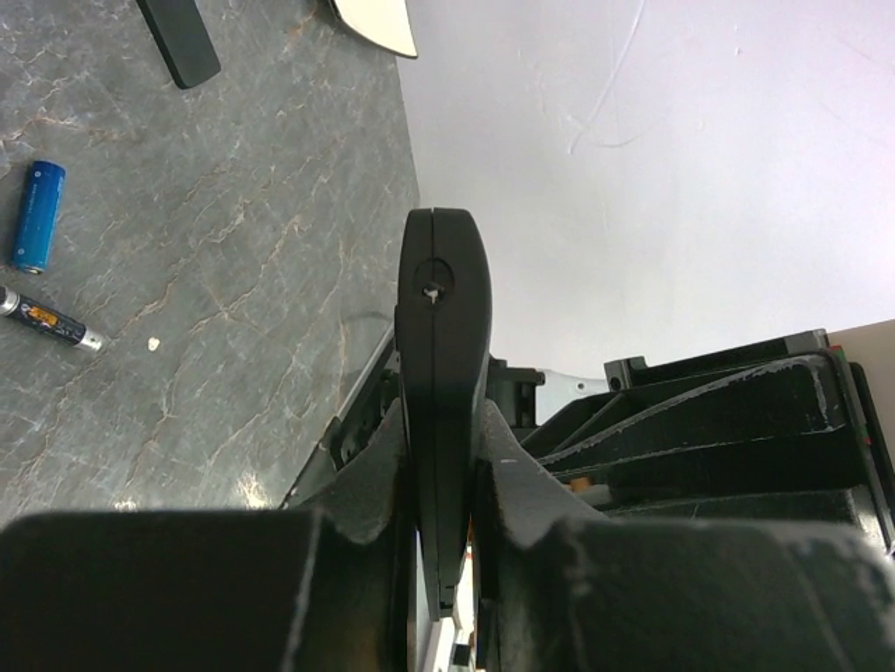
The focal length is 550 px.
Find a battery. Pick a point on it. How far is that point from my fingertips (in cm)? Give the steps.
Where the fingertips would meet: pixel (447, 409), depth ~ 14.9 cm
Battery: pixel (45, 182), depth ~ 20.4 cm
Forward = object depth - fingertip depth = 20.4 - 14.9 = 5.5 cm
Right of the fingertips ~ -15.2 cm
Down from the fingertips ~ -7.8 cm
Distance = sqrt(forward**2 + right**2 + down**2) = sqrt(5.5**2 + (-15.2)**2 + (-7.8)**2) = 17.9 cm
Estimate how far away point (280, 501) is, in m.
0.369
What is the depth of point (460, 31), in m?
0.612
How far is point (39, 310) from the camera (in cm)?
20.0
